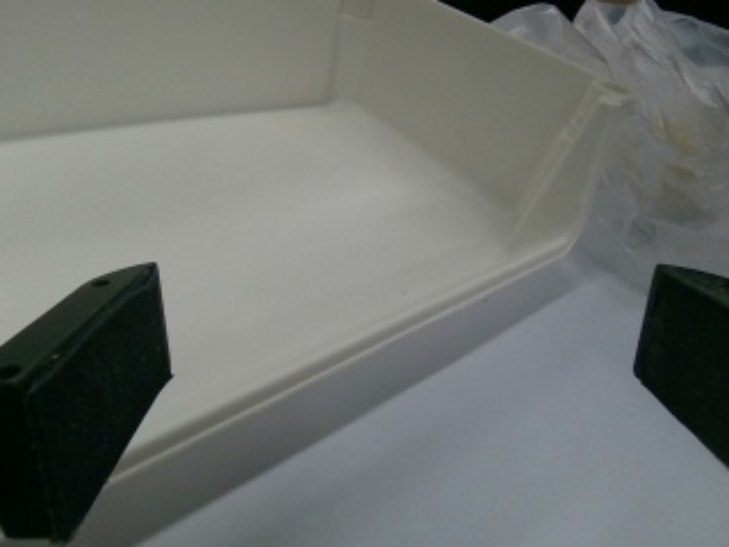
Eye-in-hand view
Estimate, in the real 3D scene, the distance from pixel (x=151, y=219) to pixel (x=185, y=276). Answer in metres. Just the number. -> 0.039
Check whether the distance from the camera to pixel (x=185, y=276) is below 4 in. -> Nope.
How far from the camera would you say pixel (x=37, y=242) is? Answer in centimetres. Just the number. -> 18.2
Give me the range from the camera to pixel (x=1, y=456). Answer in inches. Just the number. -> 2.3
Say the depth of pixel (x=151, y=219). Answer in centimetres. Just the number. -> 20.7
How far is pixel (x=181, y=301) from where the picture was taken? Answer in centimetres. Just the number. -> 17.6
